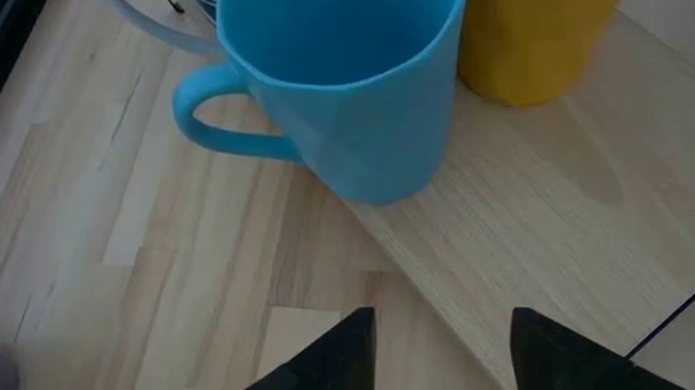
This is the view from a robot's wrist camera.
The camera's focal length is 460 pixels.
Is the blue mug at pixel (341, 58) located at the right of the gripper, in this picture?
no
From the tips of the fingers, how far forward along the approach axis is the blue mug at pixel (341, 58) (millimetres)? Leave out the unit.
143
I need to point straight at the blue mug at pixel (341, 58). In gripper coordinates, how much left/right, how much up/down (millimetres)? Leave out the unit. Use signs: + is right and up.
(-43, 68)
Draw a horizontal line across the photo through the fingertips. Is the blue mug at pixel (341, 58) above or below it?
above
